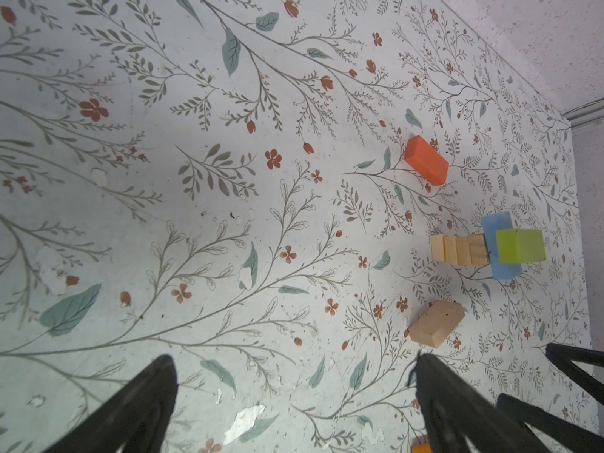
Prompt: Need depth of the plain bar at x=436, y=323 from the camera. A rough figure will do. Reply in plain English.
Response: That's 268 mm.

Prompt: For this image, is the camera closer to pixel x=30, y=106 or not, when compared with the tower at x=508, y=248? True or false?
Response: true

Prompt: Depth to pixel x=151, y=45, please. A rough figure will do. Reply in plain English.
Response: About 188 mm.

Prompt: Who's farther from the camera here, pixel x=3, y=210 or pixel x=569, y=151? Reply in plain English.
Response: It's pixel x=569, y=151.

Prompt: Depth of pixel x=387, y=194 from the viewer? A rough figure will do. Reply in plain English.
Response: 288 mm, roughly.

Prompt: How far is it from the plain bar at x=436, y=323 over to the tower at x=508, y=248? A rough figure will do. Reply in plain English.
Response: ~96 mm

